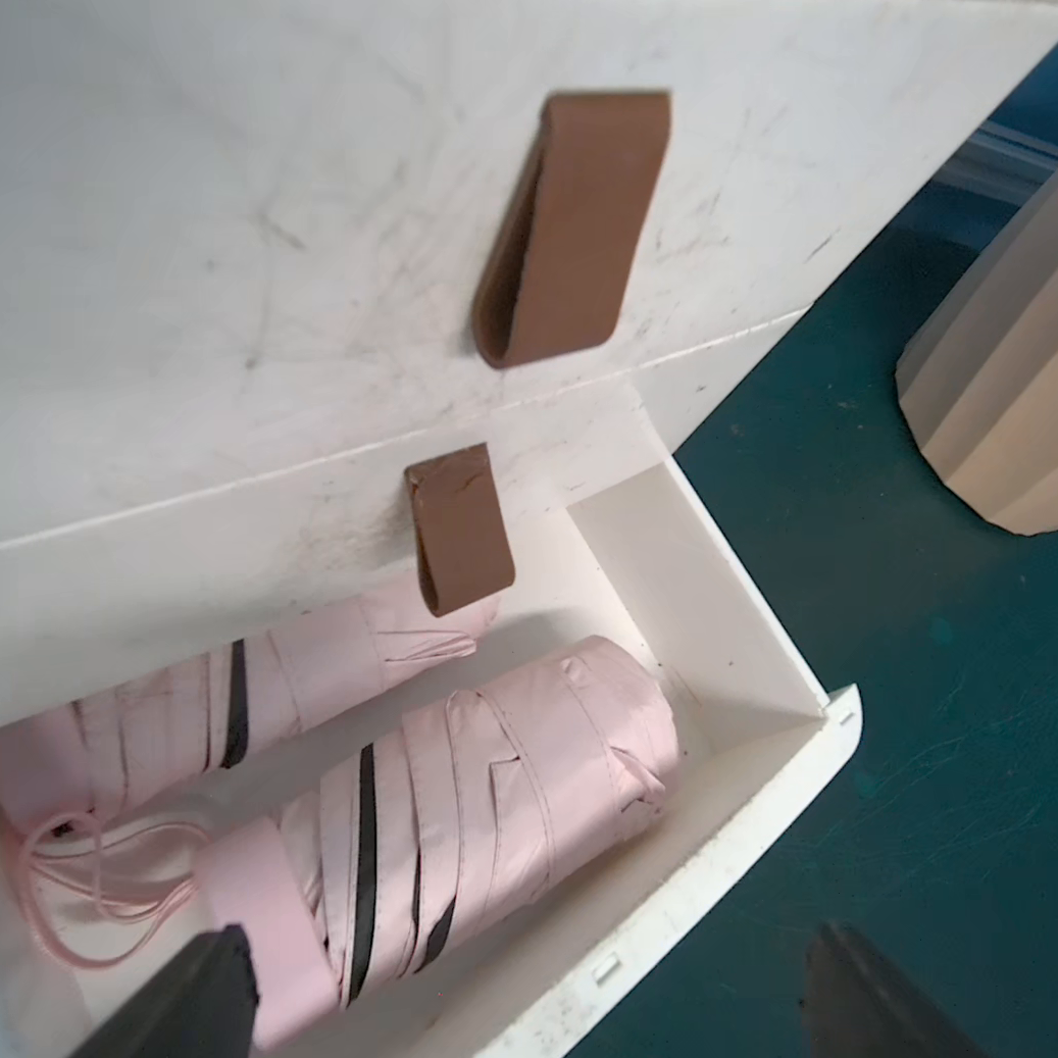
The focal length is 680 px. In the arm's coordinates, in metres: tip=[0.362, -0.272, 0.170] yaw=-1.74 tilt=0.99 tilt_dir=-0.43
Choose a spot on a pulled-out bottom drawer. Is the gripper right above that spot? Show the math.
Pulled-out bottom drawer: pixel (728, 841)
Spot straight below the gripper: (393, 923)
Offset right in the image ≈ 0.091 m
Offset up in the image ≈ 0.019 m
Image right, in the arm's axes = (cos(yaw), sin(yaw)) = (cos(-1.74), sin(-1.74)) = (-0.168, -0.986)
Image up, in the arm's axes = (-sin(yaw), cos(yaw)) = (0.986, -0.168)
Move = offset right × image right + offset up × image up = 0.091 × (-0.168, -0.986) + 0.019 × (0.986, -0.168) = (0.003, -0.093) m
Goal = tip + move = (0.362, -0.272) + (0.003, -0.093) = (0.365, -0.365) m
Length of the move = √(0.003² + (-0.093)²) = 0.093 m
Lined up (within 0.02 m)? 0.093 ≥ 0.02, so no
